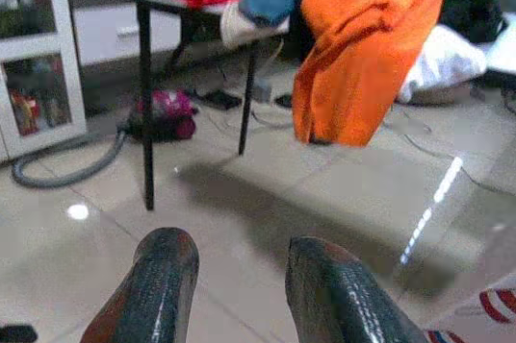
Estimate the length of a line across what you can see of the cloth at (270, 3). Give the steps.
True span ≈ 11.4 cm
Opposite edges: (239, 3), (296, 3)
Apparent span = 296 − 239 = 57 px
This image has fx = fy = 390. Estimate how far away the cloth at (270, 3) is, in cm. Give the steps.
Distance = focal length × true span ÷ apparent span = 390 × 11.4 ÷ 57 = 78.0 cm
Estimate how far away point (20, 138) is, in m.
1.455
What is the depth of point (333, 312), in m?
0.066
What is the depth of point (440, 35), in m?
0.625
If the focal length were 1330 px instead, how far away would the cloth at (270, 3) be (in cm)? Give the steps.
Distance = focal length × true span ÷ apparent span = 1330 × 11.4 ÷ 57 = 266.0 cm
